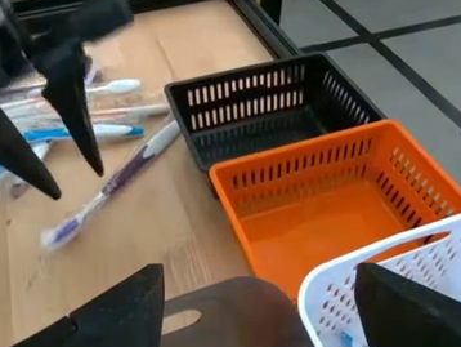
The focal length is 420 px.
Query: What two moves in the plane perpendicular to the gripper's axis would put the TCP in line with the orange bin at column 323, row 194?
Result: 7.5 cm to the right / 5.3 cm down.
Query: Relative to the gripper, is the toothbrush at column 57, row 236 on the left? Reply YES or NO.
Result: YES.
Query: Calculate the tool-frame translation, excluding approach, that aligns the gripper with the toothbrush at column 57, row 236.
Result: 13.3 cm to the left / 7.5 cm down.
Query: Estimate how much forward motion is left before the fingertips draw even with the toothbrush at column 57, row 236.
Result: 19.1 cm.
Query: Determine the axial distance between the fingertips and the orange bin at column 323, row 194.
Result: 22.7 cm.
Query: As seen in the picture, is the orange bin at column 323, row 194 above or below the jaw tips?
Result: Above.
